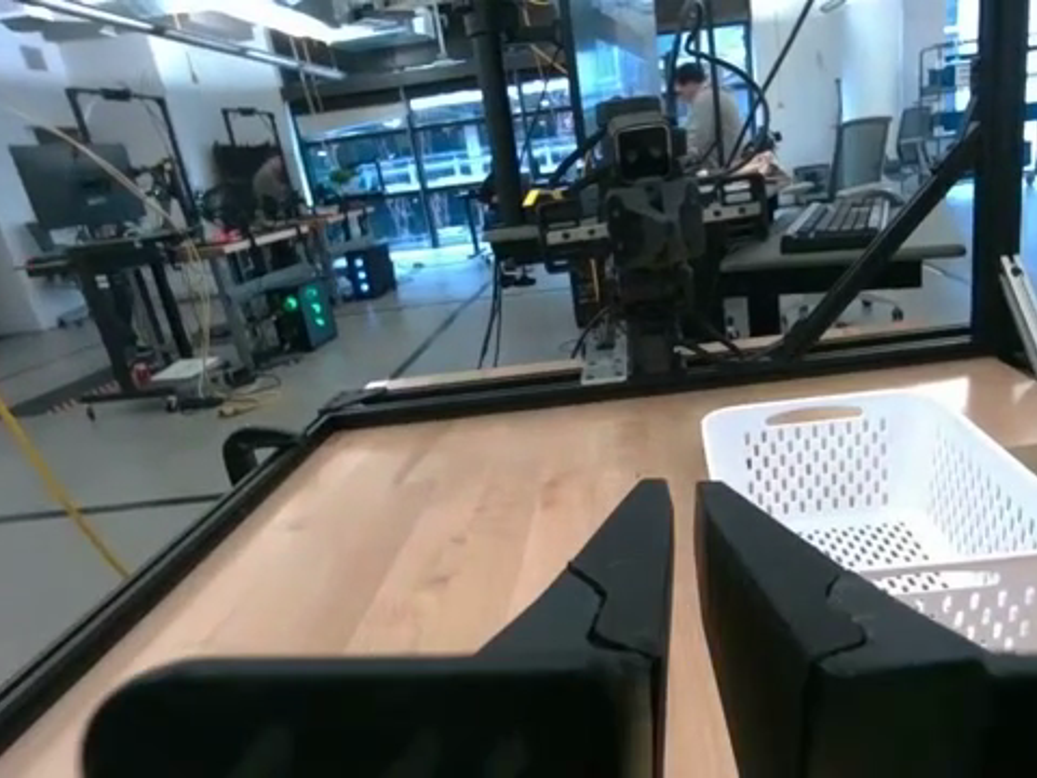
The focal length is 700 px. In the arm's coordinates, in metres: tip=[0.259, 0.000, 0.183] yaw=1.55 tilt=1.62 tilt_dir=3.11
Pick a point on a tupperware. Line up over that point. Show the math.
Tupperware: at (901, 508)
Spot straight below the gripper: below the picture
Error right in the picture: about 0.147 m
Error up in the picture: about 0.307 m
Picture right, in the arm's axes = (cos(yaw), sin(yaw)) = (cos(1.55), sin(1.55)) = (0.021, 1.000)
Picture up, in the arm's axes = (-sin(yaw), cos(yaw)) = (-1.000, 0.021)
Move = error right * picture right + error up * picture up = 0.147 * (0.021, 1.000) + 0.307 * (-1.000, 0.021) = (-0.304, 0.153) m
New position = tip + move = (0.259, 0.000) + (-0.304, 0.153) = (-0.045, 0.153) m
Distance to move = sqrt((-0.304)^2 + 0.153^2) = 0.340 m
Lined up before the move (within 0.02 m)? 0.340 >= 0.02, so no
